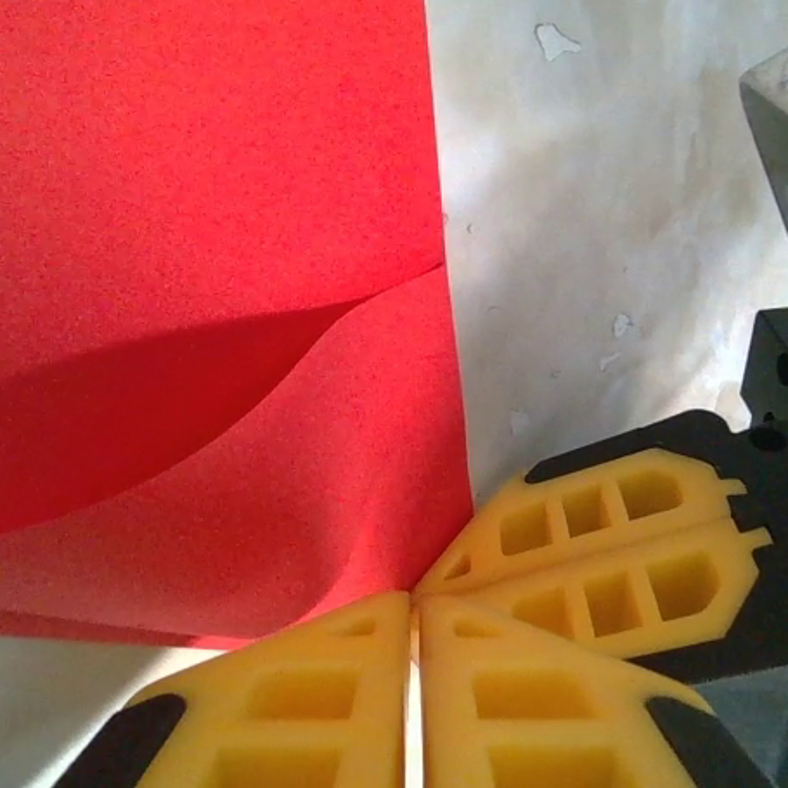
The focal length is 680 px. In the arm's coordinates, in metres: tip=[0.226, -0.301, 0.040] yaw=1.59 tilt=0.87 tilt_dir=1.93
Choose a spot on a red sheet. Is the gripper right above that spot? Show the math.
Red sheet: pixel (165, 407)
Going straight down, the gripper lands at: (313, 576)
Gap right in the picture: about -0.021 m
Gap up in the picture: about 0.031 m
Picture right, in the arm's axes = (cos(yaw), sin(yaw)) = (cos(1.59), sin(1.59)) = (-0.019, 1.000)
Picture up, in the arm's axes = (-sin(yaw), cos(yaw)) = (-1.000, -0.019)
Move = gap right * picture right + gap up * picture up = -0.021 * (-0.019, 1.000) + 0.031 * (-1.000, -0.019) = (-0.031, -0.022) m
New position = tip + move = (0.226, -0.301) + (-0.031, -0.022) = (0.195, -0.323) m
Length of the move = sqrt((-0.031)^2 + (-0.022)^2) = 0.038 m
Lined up (within 0.02 m)? 0.038 >= 0.02, so no
